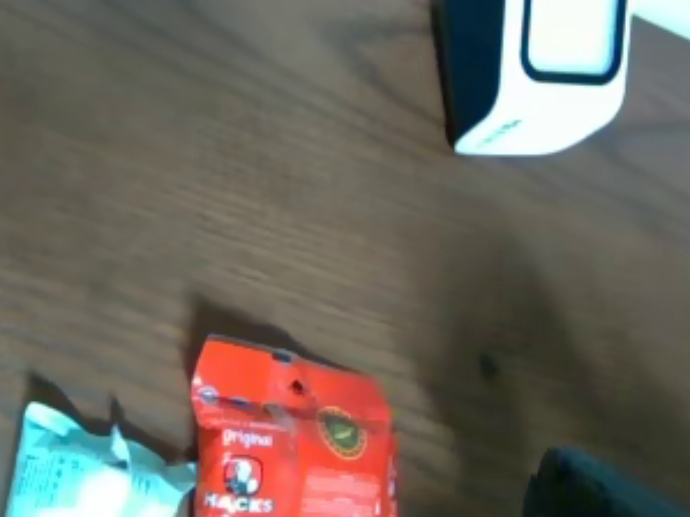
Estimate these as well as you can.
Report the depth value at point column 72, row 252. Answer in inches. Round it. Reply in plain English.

In camera coordinates, point column 72, row 252 has a depth of 14 in.

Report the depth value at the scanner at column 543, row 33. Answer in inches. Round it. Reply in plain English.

In camera coordinates, the scanner at column 543, row 33 has a depth of 17 in.

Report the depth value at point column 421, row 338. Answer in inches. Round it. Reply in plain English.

In camera coordinates, point column 421, row 338 has a depth of 17 in.

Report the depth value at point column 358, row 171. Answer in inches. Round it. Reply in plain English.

In camera coordinates, point column 358, row 171 has a depth of 17 in.

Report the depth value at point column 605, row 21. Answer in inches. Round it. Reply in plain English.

In camera coordinates, point column 605, row 21 has a depth of 17 in.

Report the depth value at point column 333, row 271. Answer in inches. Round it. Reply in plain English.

In camera coordinates, point column 333, row 271 has a depth of 16 in.

